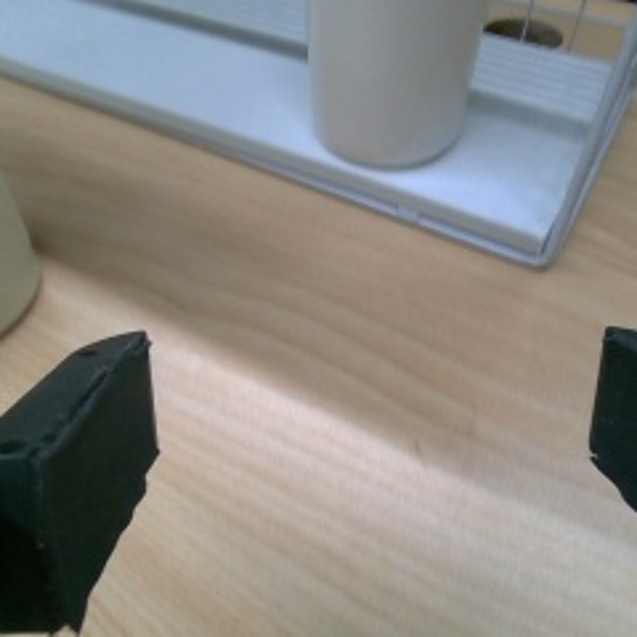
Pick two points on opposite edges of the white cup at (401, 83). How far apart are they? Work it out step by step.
Real size ~ 6.0 cm
Edges: (314, 83), (468, 83)
Size in pixels = 468 - 314 = 154 px
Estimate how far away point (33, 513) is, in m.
0.062
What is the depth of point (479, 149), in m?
0.251
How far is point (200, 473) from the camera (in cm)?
17.3
